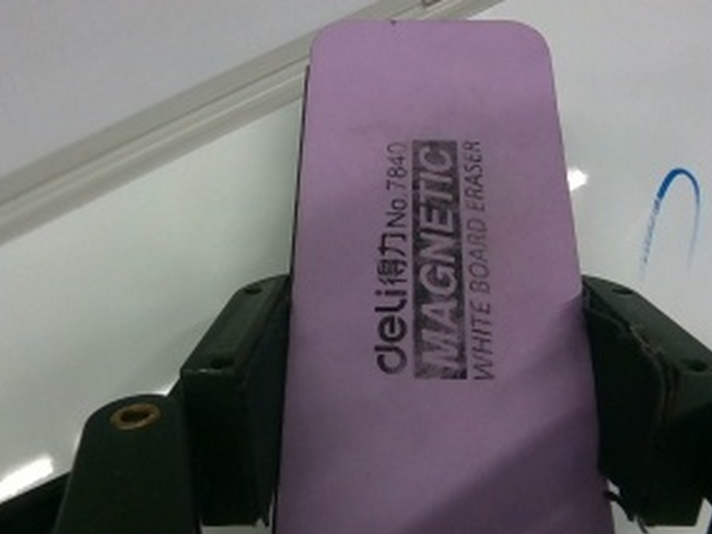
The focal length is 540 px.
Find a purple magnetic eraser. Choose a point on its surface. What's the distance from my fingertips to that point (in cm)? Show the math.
Where the fingertips would meet: at (426, 335), depth ≈ 11.4 cm
Purple magnetic eraser: at (443, 505), depth ≈ 7.6 cm
Ahead = object depth − fingertip depth = 7.6 − 11.4 = -3.8 cm
Right of the fingertips ≈ -0.1 cm
Down from the fingertips ≈ 2.1 cm
Total distance = √(ahead² + right² + down²) = √((-3.8)² + (-0.1)² + 2.1²) = 4.3 cm
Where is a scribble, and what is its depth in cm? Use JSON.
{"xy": [678, 170], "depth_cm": 13.5}
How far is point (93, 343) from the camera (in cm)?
12.4
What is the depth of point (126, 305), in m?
0.127
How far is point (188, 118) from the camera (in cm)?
14.4
